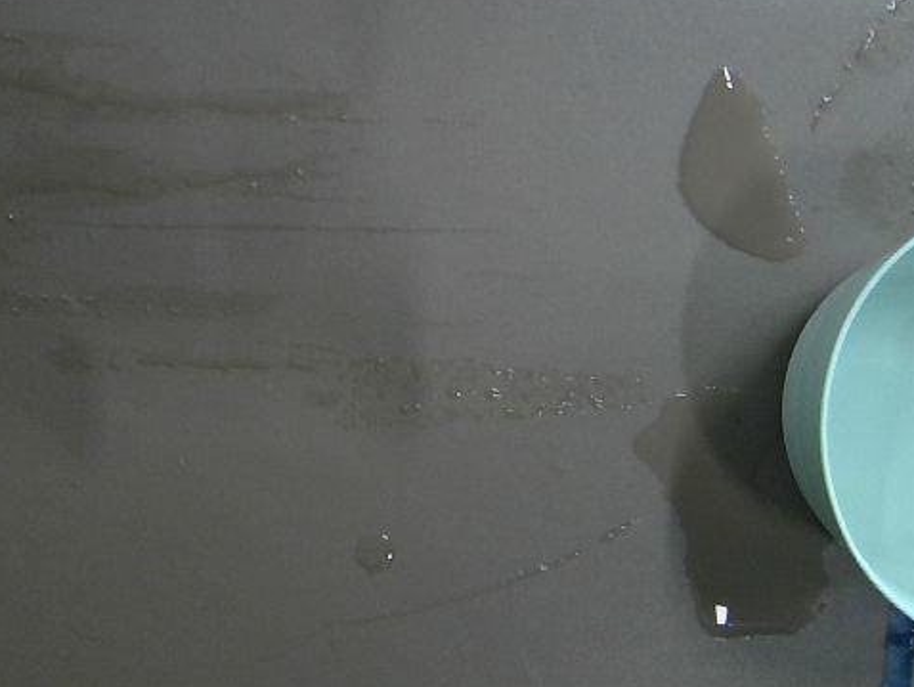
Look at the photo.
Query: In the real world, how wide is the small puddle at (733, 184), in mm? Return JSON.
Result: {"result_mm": 33}
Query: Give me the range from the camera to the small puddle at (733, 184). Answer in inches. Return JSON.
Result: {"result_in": 10.8}
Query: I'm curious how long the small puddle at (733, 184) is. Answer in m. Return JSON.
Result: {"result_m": 0.052}
